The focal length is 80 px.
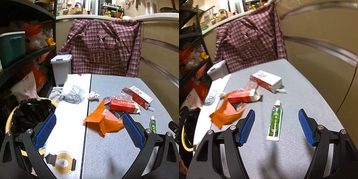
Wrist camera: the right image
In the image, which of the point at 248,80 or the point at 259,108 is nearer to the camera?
the point at 259,108

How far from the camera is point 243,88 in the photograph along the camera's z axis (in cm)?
36.3

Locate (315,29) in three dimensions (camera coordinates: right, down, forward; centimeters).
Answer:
(18.4, -24.8, 23.9)

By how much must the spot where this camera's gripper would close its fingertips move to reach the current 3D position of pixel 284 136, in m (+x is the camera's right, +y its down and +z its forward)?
(0.023, 0.072, 0.046)

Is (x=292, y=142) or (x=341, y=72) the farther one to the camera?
(x=341, y=72)

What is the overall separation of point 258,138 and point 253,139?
1.3 cm

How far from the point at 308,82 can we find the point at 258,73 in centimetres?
20.7

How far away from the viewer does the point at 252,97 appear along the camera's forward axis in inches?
10.63

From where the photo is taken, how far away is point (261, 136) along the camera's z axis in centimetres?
18.6

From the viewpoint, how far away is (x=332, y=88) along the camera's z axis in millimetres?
271

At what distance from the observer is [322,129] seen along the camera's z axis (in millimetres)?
63

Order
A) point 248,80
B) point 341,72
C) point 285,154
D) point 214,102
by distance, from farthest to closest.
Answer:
1. point 248,80
2. point 214,102
3. point 341,72
4. point 285,154

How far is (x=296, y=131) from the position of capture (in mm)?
176

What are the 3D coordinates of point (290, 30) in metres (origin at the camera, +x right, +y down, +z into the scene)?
(0.131, -0.382, 0.442)

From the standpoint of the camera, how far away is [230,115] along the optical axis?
22.8cm

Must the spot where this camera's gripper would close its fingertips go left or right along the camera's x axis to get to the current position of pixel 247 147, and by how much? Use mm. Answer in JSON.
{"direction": "left", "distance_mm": 68}

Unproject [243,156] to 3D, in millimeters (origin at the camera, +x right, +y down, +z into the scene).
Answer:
(-66, 160, 150)

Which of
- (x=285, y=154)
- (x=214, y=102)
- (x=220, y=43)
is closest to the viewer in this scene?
(x=285, y=154)

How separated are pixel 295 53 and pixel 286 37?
0.162m

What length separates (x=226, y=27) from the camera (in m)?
0.691

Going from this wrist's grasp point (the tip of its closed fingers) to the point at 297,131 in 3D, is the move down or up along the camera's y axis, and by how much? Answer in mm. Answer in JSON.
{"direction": "down", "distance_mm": 62}

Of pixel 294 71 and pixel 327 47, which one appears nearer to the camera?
pixel 327 47

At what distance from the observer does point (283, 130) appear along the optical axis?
0.614 ft

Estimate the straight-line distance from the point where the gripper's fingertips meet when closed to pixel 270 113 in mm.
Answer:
113

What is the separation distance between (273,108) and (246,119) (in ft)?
0.492

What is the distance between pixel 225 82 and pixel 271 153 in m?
0.448

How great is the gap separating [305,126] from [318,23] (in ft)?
1.152
